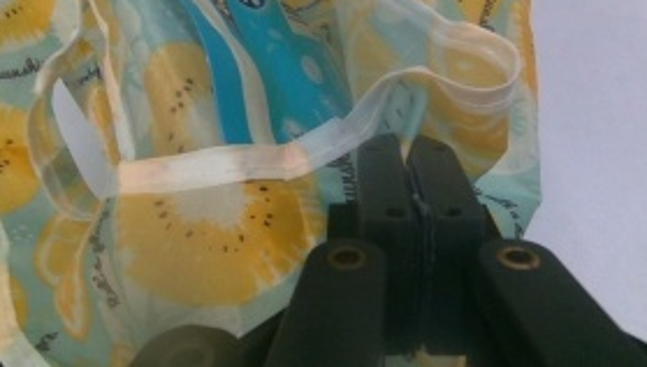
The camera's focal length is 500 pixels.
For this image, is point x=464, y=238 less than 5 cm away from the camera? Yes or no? No
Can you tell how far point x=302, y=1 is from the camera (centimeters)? 19
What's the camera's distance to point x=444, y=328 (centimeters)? 8
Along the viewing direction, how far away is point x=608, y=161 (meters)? 0.33
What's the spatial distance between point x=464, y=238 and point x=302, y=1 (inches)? 5
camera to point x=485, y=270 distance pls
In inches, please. 3
